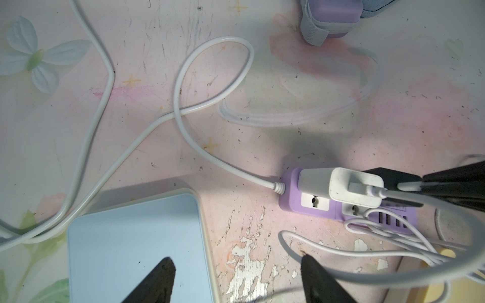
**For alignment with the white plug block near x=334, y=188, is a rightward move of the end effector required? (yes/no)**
Yes.

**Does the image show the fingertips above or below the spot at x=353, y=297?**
Above.

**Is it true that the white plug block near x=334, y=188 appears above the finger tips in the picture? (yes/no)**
Yes.

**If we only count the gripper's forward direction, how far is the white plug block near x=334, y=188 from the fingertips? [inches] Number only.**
2.0

